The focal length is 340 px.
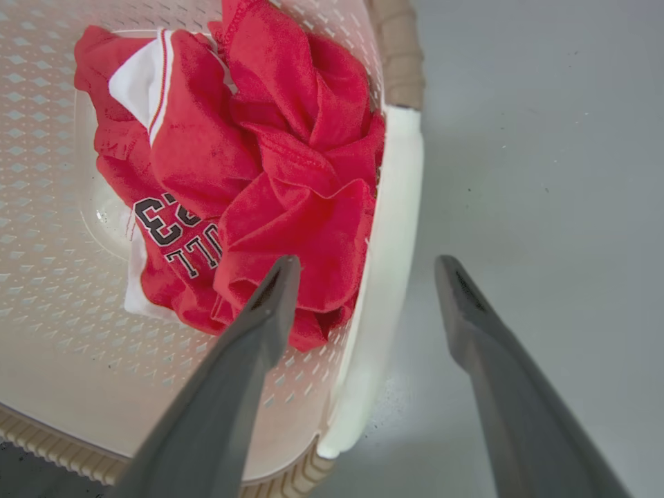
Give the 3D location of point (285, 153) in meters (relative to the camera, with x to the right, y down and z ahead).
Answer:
(-0.025, -0.052, 0.189)

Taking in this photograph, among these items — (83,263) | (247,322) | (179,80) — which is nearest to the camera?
(247,322)

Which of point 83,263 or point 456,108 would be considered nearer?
point 456,108

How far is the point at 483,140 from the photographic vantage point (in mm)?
228

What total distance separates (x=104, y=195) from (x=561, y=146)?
14.37 inches

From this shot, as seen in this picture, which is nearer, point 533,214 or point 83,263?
point 533,214

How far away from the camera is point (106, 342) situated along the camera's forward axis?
0.235 metres

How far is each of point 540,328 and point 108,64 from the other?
37.3cm

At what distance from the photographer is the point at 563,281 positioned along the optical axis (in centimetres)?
23.7

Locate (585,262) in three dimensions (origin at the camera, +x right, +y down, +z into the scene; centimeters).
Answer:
(18.4, 1.0, 23.0)

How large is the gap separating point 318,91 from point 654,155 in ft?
0.736

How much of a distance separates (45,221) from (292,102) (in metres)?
0.248

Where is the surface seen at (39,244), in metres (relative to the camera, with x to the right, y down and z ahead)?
(-0.236, -0.004, 0.286)

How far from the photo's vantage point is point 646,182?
20.9 cm

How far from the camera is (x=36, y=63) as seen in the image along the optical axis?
259 millimetres

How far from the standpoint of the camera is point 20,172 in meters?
0.279

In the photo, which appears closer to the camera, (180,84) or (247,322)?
(247,322)

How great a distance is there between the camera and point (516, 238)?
240 millimetres

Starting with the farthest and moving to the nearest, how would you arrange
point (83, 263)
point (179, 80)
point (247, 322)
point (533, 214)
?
1. point (83, 263)
2. point (533, 214)
3. point (179, 80)
4. point (247, 322)

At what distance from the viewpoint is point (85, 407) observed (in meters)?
0.191

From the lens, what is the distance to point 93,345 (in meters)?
0.230

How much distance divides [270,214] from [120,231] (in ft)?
0.604

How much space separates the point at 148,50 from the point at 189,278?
0.477ft
